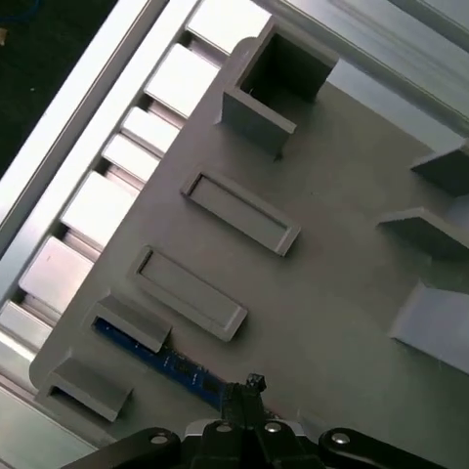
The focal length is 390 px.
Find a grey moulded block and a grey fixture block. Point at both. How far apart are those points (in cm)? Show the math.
Grey moulded block: pixel (289, 67), depth ≈ 17.4 cm
Grey fixture block: pixel (215, 192), depth ≈ 18.2 cm
Offset across the image ≈ 6.5 cm
Depth offset = 18.2 - 17.4 = 0.8 cm
Distance = √(offset across the image² + depth offset²) = √(6.5² + 0.8²) = 6.5 cm
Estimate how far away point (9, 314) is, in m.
0.197
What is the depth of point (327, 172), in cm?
19.2
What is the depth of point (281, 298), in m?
0.191
